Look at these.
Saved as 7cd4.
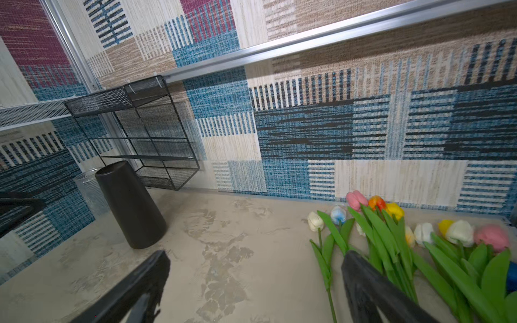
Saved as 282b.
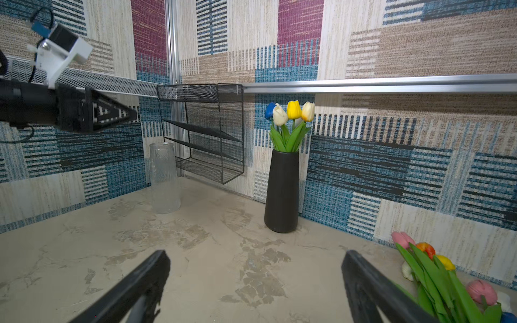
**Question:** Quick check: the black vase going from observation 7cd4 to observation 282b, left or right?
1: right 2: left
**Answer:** 1

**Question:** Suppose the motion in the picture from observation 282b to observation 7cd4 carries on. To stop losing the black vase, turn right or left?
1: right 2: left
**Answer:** 2

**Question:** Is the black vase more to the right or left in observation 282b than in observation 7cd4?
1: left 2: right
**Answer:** 2

